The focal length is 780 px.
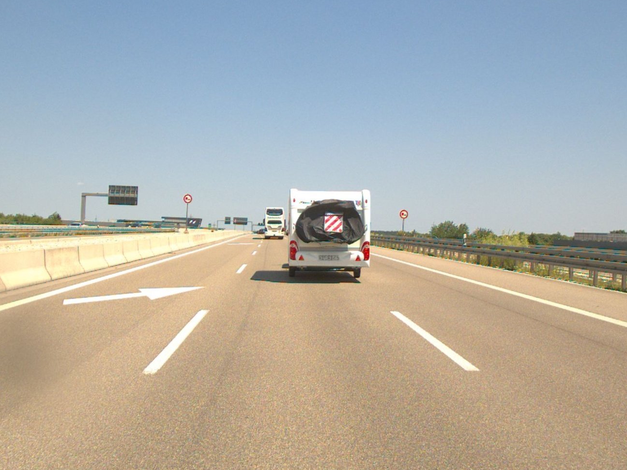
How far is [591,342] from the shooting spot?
35.5 ft

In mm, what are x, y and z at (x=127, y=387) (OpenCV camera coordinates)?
(-1759, 1374, 7399)

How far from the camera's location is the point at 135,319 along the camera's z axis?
41.7 feet

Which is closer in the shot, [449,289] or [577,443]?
[577,443]

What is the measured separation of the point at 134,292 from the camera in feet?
58.3

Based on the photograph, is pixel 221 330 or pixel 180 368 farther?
pixel 221 330

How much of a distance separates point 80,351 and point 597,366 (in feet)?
19.8

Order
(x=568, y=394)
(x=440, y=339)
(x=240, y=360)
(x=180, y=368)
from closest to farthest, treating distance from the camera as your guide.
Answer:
(x=568, y=394) < (x=180, y=368) < (x=240, y=360) < (x=440, y=339)

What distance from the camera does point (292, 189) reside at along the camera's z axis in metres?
20.7

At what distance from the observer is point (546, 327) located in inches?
495

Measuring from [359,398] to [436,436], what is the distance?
1.29 metres

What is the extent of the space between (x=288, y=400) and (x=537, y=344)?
16.1 feet

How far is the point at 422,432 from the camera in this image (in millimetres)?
5986

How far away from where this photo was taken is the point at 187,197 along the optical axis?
66.6 meters

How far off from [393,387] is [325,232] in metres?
12.7

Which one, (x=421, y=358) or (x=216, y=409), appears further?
(x=421, y=358)

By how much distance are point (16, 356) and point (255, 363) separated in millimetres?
2814

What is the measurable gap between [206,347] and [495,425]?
4.57 m

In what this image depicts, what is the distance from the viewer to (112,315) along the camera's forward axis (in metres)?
13.2

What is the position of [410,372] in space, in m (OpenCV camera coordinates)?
(1.03, 1.40, 8.36)

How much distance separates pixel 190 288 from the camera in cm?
1914

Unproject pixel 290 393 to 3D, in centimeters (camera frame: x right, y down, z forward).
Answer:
(-22, 140, 728)

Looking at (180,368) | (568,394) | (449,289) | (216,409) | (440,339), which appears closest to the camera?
(216,409)
